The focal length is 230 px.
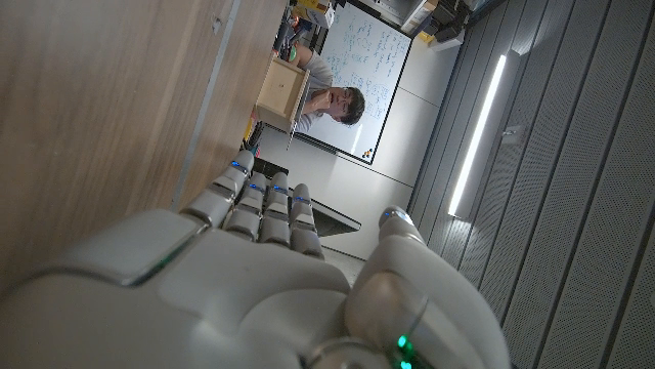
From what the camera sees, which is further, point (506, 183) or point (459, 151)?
point (459, 151)

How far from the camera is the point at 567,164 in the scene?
1.267m

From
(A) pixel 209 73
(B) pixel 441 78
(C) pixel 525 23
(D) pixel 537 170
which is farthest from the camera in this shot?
(B) pixel 441 78

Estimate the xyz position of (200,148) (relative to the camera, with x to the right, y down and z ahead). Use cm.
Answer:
(-16.3, -5.1, 30.1)

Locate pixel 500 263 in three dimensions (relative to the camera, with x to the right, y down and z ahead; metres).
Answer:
(1.135, 0.435, 1.447)

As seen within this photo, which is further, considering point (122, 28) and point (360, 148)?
point (360, 148)

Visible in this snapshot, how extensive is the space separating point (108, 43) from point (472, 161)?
2066mm

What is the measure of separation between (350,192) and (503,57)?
1598 millimetres

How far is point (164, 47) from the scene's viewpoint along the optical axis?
172 mm

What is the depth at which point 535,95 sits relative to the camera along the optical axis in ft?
5.097

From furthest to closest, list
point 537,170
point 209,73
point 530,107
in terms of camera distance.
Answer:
point 530,107, point 537,170, point 209,73

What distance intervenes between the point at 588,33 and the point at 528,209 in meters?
1.028

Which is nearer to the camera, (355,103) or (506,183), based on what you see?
(355,103)

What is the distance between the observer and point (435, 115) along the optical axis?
2.513 metres

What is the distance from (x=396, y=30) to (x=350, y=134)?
0.992m

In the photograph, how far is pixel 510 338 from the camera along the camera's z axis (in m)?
1.279

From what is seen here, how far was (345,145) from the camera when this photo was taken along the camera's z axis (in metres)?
2.115

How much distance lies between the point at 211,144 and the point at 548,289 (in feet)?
5.497

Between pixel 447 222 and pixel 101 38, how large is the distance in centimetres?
220.9

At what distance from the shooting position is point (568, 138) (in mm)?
1297

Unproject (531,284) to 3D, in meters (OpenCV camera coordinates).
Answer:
(1.157, 0.484, 1.259)

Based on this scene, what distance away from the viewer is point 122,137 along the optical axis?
6.29 inches

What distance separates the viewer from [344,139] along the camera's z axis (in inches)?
83.04
